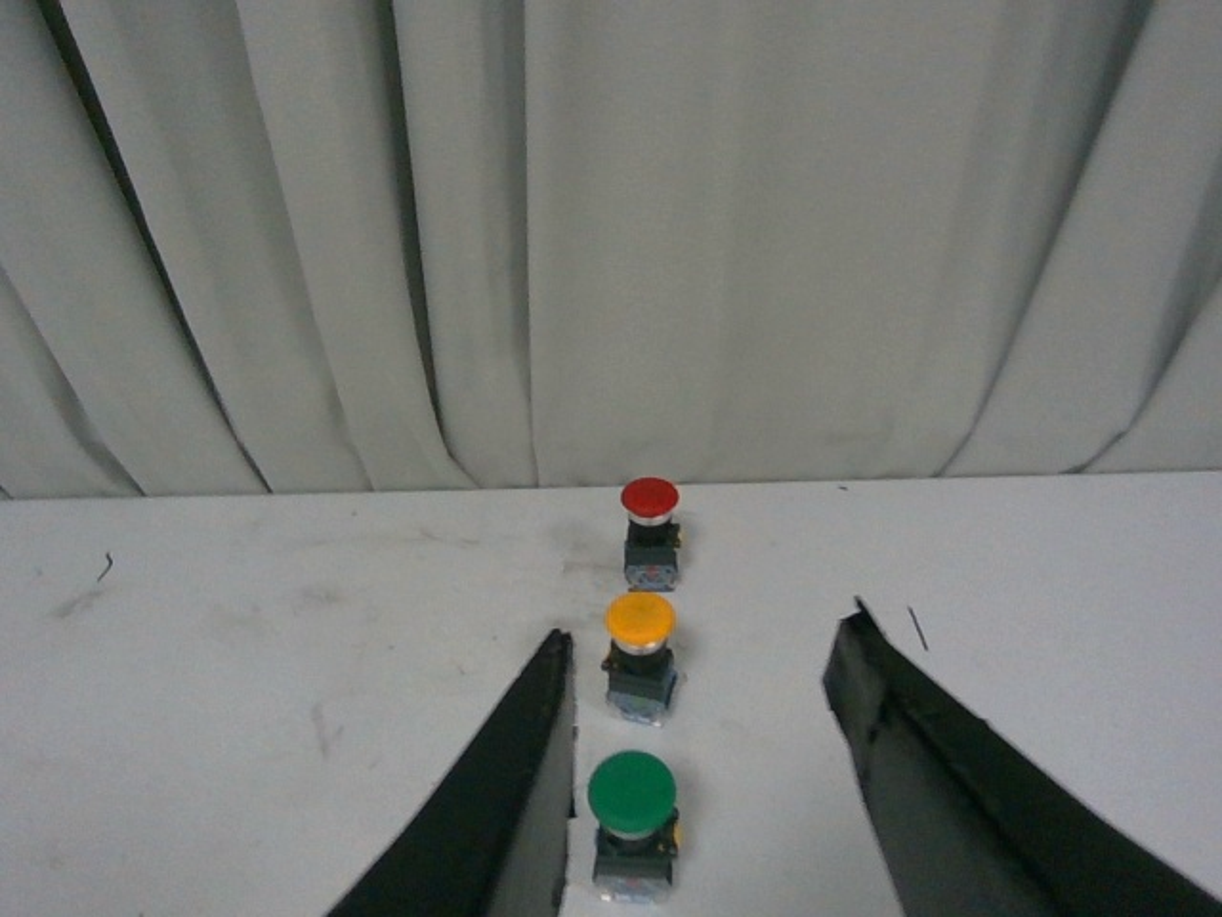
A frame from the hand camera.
From the round cap at (631, 791), which vertical direction in the image leads to the yellow cap at (638, 616)? Say up or down. up
Does the round cap at (631, 791) measure less than 0.9 in in width? Yes or no? No.
if the fingers only open to 3 in, is the yellow cap at (638, 616) narrow enough for them? Yes or no? Yes.
